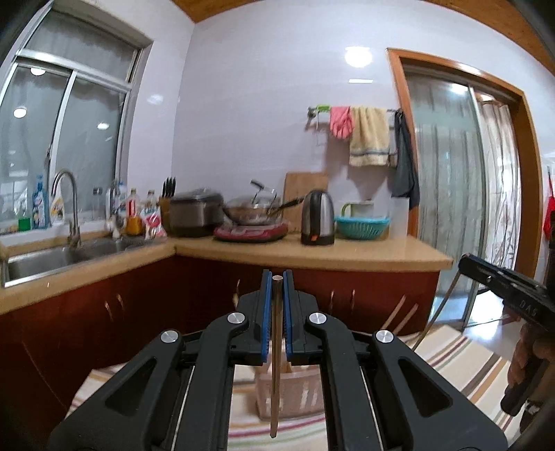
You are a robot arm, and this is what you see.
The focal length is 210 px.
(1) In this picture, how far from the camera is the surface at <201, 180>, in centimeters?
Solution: Roughly 145.7 cm
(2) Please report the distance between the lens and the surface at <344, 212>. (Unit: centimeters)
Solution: Roughly 101.8 cm
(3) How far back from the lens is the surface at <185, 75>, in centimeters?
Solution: Roughly 143.8 cm
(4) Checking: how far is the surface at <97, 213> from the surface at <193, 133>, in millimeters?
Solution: Roughly 917 mm
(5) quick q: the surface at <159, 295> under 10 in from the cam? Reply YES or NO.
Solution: NO
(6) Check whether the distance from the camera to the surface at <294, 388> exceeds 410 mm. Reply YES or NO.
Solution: NO
